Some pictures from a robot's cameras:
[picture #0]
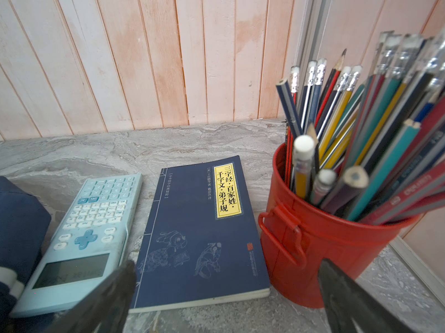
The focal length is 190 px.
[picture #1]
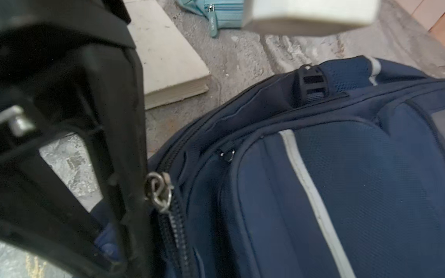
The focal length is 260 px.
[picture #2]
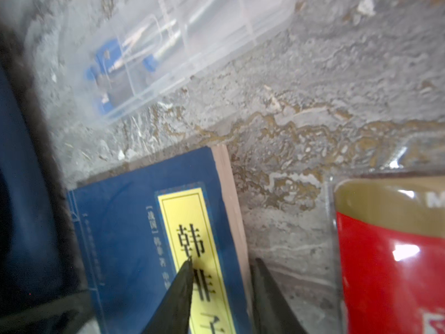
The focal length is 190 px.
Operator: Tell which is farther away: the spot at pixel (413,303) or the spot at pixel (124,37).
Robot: It's the spot at pixel (124,37).
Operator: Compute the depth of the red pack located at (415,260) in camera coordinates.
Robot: 6.7 cm.
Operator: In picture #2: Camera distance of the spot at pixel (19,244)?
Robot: It's roughly 12.7 cm from the lens.
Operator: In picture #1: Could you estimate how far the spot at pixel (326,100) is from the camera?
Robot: 20.6 cm from the camera.
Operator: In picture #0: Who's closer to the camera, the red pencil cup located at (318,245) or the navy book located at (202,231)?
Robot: Closer: the red pencil cup
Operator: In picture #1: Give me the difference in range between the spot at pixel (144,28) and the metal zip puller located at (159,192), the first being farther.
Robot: The spot at pixel (144,28) is 21.4 cm farther back.
